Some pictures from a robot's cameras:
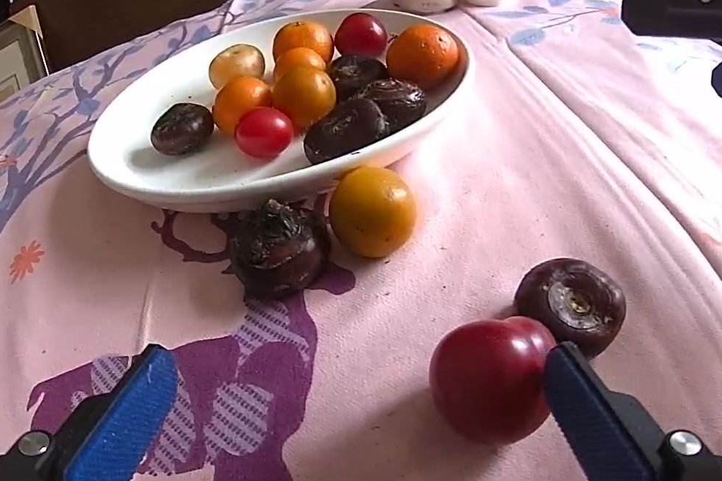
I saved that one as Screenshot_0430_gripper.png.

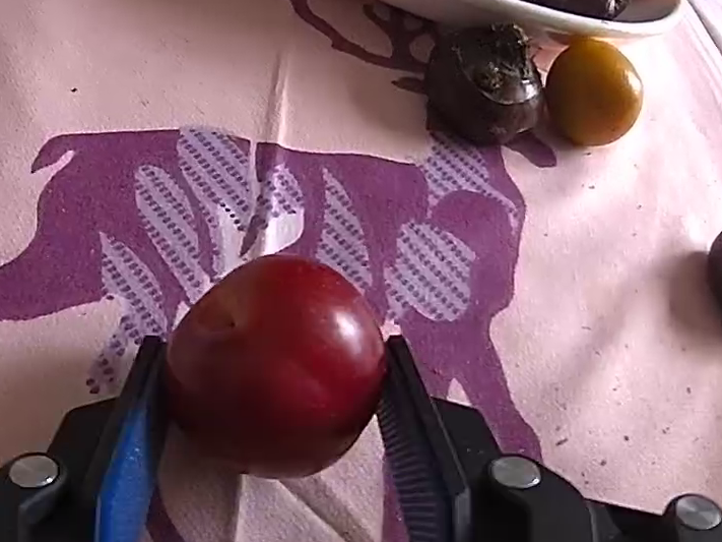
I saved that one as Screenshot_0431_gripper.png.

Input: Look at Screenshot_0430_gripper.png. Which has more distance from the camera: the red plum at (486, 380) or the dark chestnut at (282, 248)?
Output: dark chestnut
